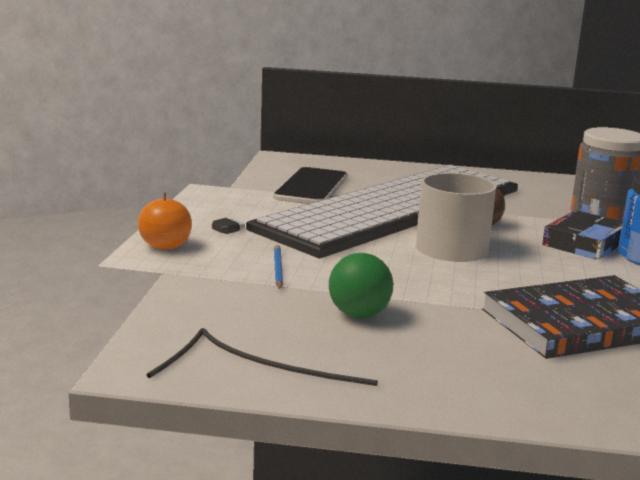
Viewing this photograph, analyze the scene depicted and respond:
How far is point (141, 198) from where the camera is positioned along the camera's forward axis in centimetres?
366.2

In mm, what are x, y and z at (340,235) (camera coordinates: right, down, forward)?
(25, -6, 1110)

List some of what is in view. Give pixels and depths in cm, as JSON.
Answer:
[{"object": "plug", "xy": [227, 225], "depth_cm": 114.0}]

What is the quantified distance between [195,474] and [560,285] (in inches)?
48.03

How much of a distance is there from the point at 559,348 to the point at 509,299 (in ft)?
0.302

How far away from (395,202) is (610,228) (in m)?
0.283

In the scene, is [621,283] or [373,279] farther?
[621,283]

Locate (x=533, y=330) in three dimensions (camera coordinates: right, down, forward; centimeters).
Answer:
(20.7, 8.8, 88.0)

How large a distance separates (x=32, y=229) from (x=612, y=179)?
2.597 m

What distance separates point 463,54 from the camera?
407.9 cm

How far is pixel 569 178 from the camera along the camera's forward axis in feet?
4.788

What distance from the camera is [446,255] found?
108.9cm

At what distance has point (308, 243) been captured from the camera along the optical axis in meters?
1.087

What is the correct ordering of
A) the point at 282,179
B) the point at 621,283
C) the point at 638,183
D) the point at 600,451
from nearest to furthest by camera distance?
the point at 600,451 → the point at 621,283 → the point at 638,183 → the point at 282,179

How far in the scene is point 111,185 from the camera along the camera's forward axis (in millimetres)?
3591

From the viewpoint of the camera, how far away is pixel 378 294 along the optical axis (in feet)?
2.943

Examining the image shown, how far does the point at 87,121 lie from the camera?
136.46 inches

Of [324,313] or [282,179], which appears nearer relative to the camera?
[324,313]
